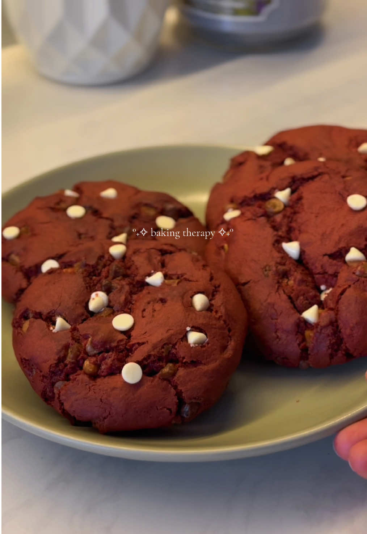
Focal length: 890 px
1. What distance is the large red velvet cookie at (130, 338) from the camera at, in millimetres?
352 mm
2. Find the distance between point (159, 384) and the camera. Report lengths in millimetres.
341 mm
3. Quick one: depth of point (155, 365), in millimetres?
345 mm
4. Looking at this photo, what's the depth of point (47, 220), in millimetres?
414 mm
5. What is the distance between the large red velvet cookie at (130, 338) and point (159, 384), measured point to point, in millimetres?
24 mm
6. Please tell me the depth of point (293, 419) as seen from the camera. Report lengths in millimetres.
348 mm
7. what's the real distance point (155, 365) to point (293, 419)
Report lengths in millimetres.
58 mm
